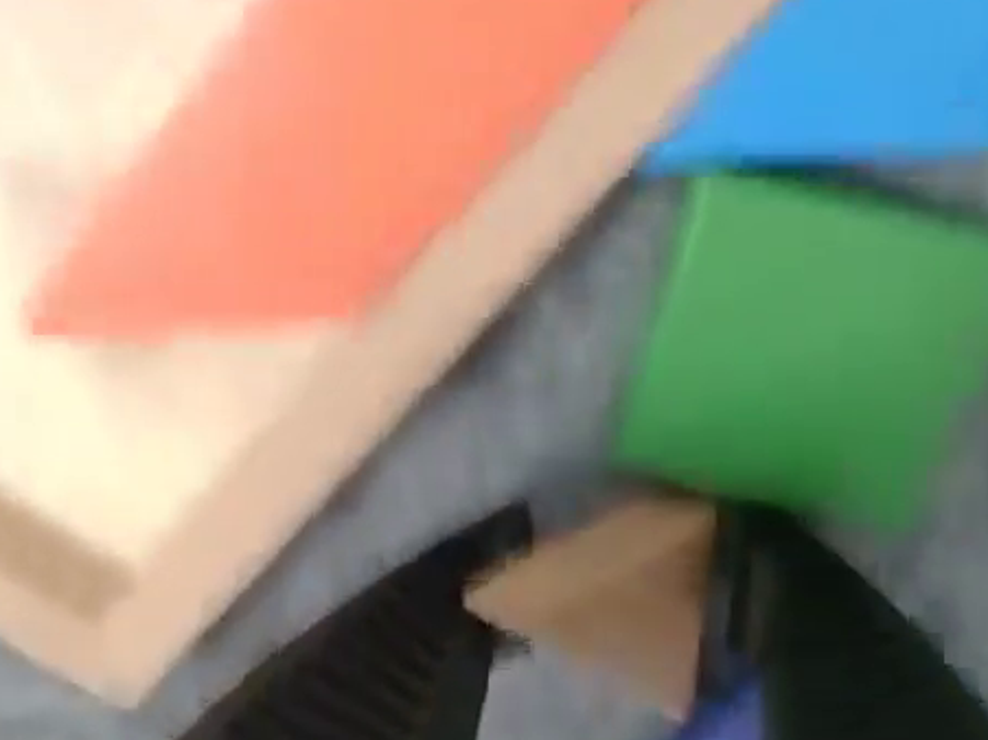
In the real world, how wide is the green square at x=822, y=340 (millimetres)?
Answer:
37 millimetres.
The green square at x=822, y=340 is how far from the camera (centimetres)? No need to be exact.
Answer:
11 centimetres.
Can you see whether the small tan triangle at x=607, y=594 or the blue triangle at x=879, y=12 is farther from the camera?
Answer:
The small tan triangle.
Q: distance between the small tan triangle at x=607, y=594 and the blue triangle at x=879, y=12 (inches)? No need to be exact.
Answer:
3 inches.
